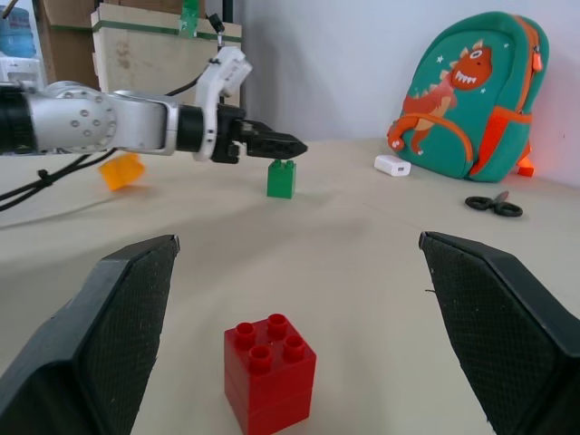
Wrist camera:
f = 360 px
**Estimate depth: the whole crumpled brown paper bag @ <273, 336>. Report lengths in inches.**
I can't spot any whole crumpled brown paper bag.

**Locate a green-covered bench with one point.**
I don't see a green-covered bench.

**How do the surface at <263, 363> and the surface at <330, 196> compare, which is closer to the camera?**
Measured from the camera, the closer of the surface at <263, 363> and the surface at <330, 196> is the surface at <263, 363>.

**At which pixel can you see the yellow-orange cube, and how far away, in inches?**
<120, 170>, 16.6 in

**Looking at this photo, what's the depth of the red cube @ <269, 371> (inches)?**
The range from the camera to the red cube @ <269, 371> is 5.7 in.

